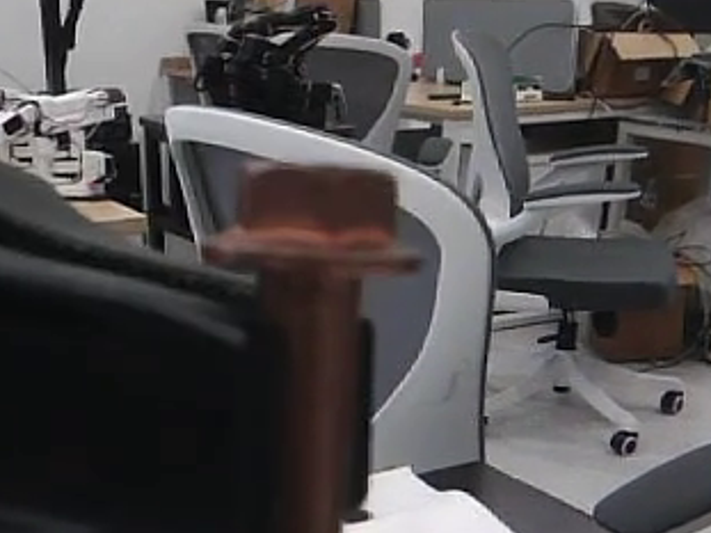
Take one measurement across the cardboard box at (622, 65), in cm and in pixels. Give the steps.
Physical span ≈ 28.1 cm
Opposite edges: (584, 65), (675, 65)
Span in the image = 675 − 584 = 91 px
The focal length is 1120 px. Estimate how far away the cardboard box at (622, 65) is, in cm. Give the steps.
Depth = focal length × physical span / span in the image = 1120 × 28.1 / 91 = 345.8 cm
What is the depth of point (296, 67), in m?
2.244
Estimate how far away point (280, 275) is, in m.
0.106
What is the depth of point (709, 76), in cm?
339.3
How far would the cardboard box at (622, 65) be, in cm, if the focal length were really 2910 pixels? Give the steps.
Depth = focal length × physical span / span in the image = 2910 × 28.1 / 91 = 898.6 cm
